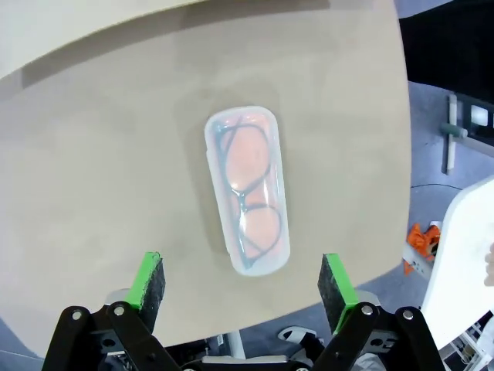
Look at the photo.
**Question:** Is the pale pink pack at pixel <245, 189>'s width under 32 mm?
A) No B) Yes
**Answer:** A) No

**Question:** Work out how far the pale pink pack at pixel <245, 189> is from the camera's viewpoint.
A) 163 mm B) 268 mm C) 99 mm
**Answer:** B) 268 mm

